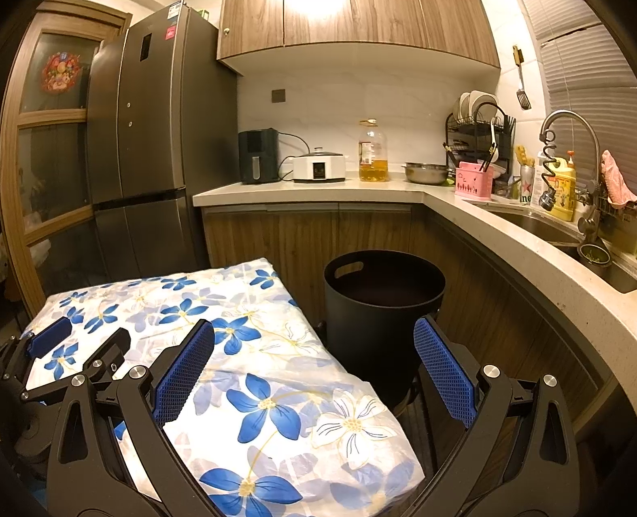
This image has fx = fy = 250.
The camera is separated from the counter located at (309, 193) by 92.2 centimetres.
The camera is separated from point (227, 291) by 53.5 centimetres.
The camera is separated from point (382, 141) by 112.5 centimetres.
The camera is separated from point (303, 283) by 108.3 centimetres.
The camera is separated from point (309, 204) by 94.8 centimetres.
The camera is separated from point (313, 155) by 110.2 centimetres.
